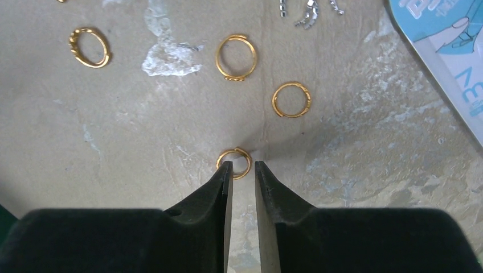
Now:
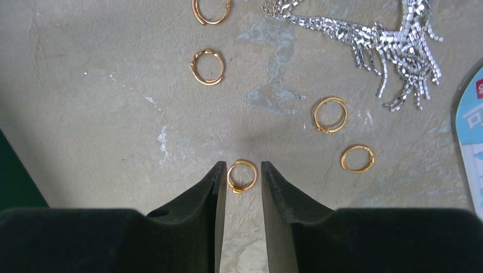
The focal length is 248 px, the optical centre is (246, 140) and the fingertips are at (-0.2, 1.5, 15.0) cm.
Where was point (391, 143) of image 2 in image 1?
[324, 69]
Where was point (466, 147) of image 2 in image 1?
[420, 44]
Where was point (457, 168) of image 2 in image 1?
[422, 75]
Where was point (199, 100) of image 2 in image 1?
[102, 87]
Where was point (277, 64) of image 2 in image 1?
[156, 19]
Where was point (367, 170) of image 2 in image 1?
[309, 111]
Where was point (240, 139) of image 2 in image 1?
[158, 115]
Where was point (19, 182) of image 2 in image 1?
out of view
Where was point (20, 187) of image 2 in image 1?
out of view
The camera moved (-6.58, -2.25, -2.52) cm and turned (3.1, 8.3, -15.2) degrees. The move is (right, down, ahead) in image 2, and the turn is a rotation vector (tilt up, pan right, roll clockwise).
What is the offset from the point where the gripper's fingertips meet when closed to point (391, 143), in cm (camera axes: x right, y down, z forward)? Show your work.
In image 1: (324, 69)
Lens distortion: small
Corrected for the turn = (324, 69) rotated by (-3.1, -8.3, 15.2) degrees = (299, 103)
Disparity in x = 299 − 391 = -92 px
Pixels from centre = 299 − 246 = 53 px
Depth = (focal length × move right − pixels from centre × move ahead) / disparity = (248 × (-6.58) − 53 × (-2.52)) / (-92) = (-1631.84 − (-133.56)) / (-92) = -1498.28 / (-92) = 16.3 cm
Right of the camera = (x − centre x) × depth / focal length = (391 − 246) × 16.3 / 248 = 9.5 cm
Down from the camera = (y − centre y) × depth / focal length = (143 − 140) × 16.3 / 248 = 0.2 cm
Offset = (right, down, depth) − fingertips = (9.5, 0.2, 16.3) − (-0.2, 1.5, 15.0) = (9.7, -1.3, 1.3) cm
Would the fingertips close on that exact spot? no
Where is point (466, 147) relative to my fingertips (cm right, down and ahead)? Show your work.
In image 1: (420, 44)
Lens distortion: small
Corrected for the turn = (420, 44) rotated by (-3.1, -8.3, 15.2) degrees = (384, 106)
Disparity in x = 384 − 466 = -82 px
Pixels from centre = 384 − 246 = 138 px
Depth = (focal length × move right − pixels from centre × move ahead) / disparity = (248 × (-6.58) − 138 × (-2.52)) / (-82) = (-1631.84 − (-347.76)) / (-82) = -1284.08 / (-82) = 15.7 cm
Right of the camera ≈ 14.2 cm
Down from the camera ≈ 0.4 cm
Offset = (right, down, depth) − fingertips = (14.2, 0.4, 15.7) − (-0.2, 1.5, 15.0) = (14.4, -1.1, 0.7) cm
Would the fingertips close on that exact spot? no
